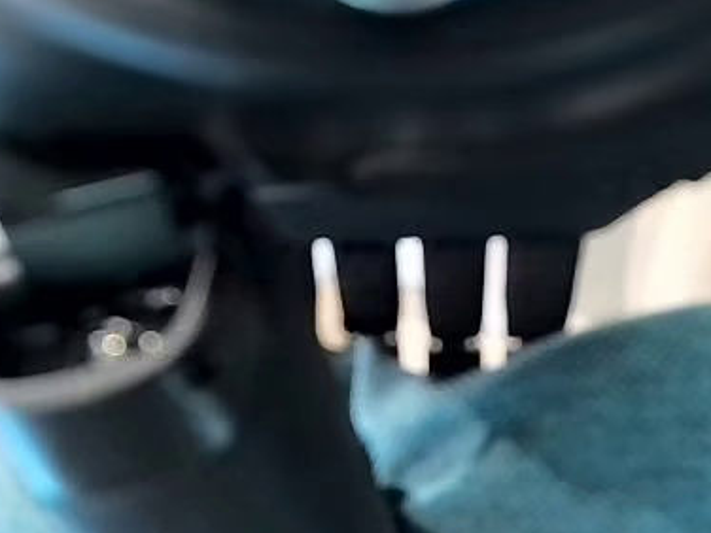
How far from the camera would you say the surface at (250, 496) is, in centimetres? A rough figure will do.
About 7 centimetres from the camera.
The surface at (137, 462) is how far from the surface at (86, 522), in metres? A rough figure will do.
I'd say 0.01 metres.
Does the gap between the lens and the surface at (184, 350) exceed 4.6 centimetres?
Yes.
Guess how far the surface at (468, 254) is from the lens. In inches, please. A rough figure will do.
It's about 4 inches away.
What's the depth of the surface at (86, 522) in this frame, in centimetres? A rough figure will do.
7 centimetres from the camera.
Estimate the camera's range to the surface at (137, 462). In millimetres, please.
Looks like 63 millimetres.
